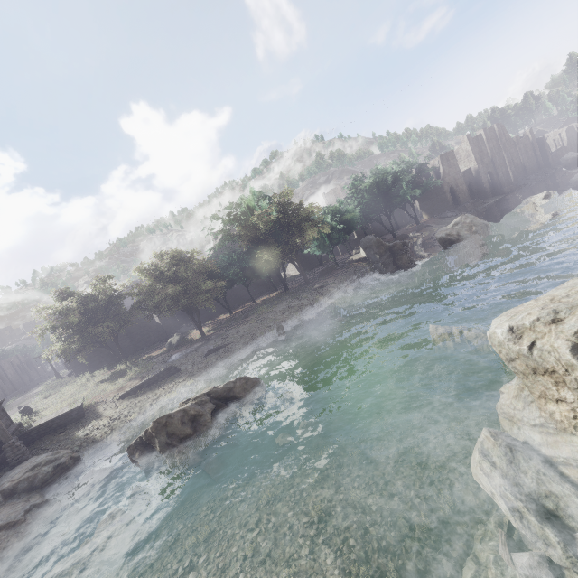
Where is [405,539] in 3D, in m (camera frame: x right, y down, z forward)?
(2.54, 5.48, 6.32)

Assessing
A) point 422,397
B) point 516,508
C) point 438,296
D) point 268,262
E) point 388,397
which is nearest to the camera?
point 516,508

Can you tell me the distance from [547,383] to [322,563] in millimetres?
5927

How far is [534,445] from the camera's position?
20.2ft

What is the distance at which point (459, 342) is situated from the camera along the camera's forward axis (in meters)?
12.2

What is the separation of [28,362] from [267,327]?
262ft

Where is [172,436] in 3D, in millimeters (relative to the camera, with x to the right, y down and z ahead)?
(-4461, 5676, 11109)

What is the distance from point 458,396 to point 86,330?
26674 millimetres

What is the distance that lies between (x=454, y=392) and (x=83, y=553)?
13.0m

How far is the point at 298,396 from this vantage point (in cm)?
1393

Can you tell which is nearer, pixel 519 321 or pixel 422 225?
pixel 519 321

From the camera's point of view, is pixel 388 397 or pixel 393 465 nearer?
pixel 393 465

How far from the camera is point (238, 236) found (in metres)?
33.1

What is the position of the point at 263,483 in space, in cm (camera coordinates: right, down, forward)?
(-81, 610, 906)

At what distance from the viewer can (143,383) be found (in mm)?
19406

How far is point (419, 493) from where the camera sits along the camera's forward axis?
7.14m

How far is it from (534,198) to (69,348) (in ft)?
169

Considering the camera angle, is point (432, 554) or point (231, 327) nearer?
point (432, 554)

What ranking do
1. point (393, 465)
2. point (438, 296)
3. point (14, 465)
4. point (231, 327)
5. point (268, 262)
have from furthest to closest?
point (268, 262), point (231, 327), point (438, 296), point (14, 465), point (393, 465)

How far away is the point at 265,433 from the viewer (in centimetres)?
1201

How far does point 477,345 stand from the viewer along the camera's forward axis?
11.7m

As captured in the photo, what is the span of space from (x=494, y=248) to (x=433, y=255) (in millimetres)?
8109

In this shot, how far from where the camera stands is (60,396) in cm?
2562
